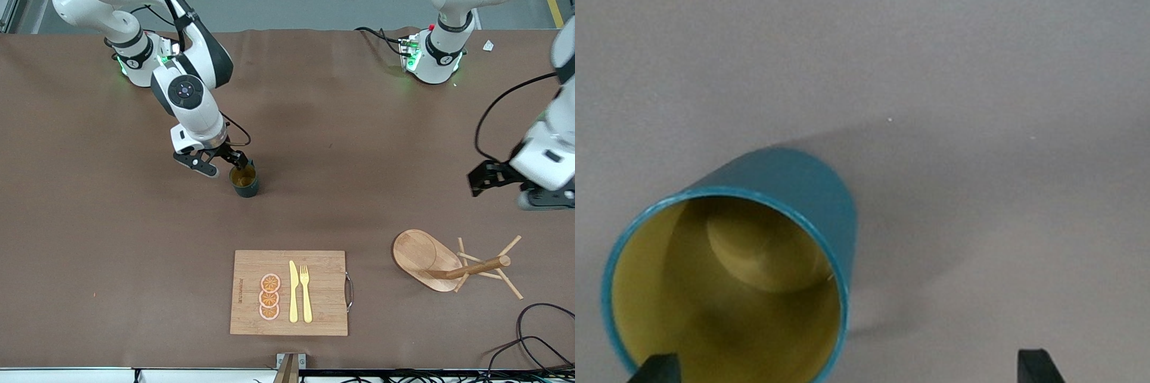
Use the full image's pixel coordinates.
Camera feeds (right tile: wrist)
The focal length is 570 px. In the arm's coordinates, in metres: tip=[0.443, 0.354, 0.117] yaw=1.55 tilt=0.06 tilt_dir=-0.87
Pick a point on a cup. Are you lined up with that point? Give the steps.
Cup: pixel (732, 293)
Going straight down, the gripper lands at: (874, 238)
Gap right in the picture ≈ -0.066 m
Gap up in the picture ≈ -0.019 m
Picture right, in the arm's axes = (cos(yaw), sin(yaw)) = (cos(1.55), sin(1.55)) = (0.021, 1.000)
Picture up, in the arm's axes = (-sin(yaw), cos(yaw)) = (-1.000, 0.021)
Move = gap right × picture right + gap up × picture up = -0.066 × (0.021, 1.000) + (-0.019) × (-1.000, 0.021) = (0.018, -0.066) m
New position = tip + move = (0.443, 0.354) + (0.018, -0.066) = (0.461, 0.288) m
Length of the move = √(0.018² + (-0.066)²) = 0.068 m
Lined up (within 0.02 m)? 0.068 ≥ 0.02, so no
